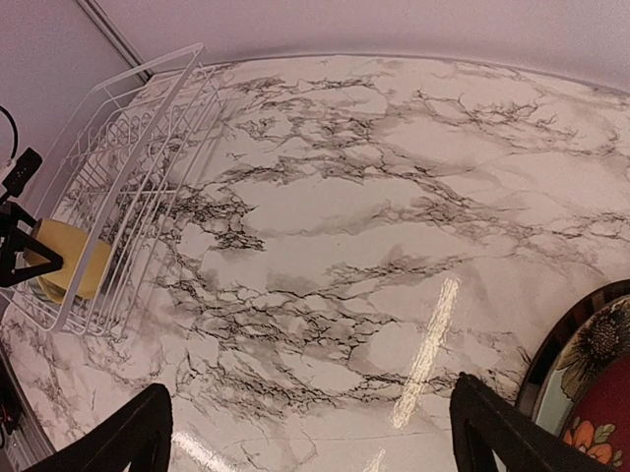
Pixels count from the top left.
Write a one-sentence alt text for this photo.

A white wire rack holding a yellowish object sits on a marble-patterned surface, with a round red item with a floral rim at the right.

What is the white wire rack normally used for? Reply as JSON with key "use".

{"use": "holding or organizing items"}

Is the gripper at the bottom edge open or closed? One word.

Open

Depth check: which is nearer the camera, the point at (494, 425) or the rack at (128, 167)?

the point at (494, 425)

